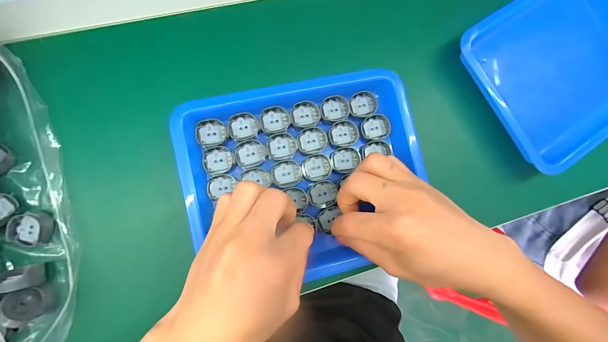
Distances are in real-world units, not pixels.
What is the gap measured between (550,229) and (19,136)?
2.536 ft

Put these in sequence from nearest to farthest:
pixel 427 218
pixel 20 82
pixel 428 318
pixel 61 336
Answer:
pixel 427 218 → pixel 61 336 → pixel 20 82 → pixel 428 318

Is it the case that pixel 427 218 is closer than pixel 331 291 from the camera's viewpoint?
Yes

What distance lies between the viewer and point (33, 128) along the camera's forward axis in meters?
0.236

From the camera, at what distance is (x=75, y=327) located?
21.5 cm

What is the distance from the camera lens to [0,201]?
0.734 feet

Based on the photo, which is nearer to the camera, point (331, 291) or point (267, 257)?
point (267, 257)

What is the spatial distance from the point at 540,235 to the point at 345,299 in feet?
1.398

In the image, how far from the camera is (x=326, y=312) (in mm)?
363

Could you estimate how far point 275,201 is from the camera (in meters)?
0.195

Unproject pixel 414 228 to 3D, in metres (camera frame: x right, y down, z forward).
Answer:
(0.075, 0.039, 0.183)

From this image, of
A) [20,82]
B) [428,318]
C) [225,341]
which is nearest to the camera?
[225,341]

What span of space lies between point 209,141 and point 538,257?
0.660 meters

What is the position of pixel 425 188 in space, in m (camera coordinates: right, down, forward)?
(0.093, 0.013, 0.206)

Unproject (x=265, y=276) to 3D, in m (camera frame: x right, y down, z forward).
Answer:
(-0.024, 0.065, 0.166)

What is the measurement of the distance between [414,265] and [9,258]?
1.082ft

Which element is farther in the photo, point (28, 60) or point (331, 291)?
point (331, 291)

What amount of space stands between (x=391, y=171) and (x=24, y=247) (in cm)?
31.1

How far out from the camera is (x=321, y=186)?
259 millimetres

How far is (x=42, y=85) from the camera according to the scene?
232 millimetres

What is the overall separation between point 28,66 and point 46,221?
0.130 metres

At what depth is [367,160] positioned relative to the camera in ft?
0.709

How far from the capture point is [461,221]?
19.5 cm
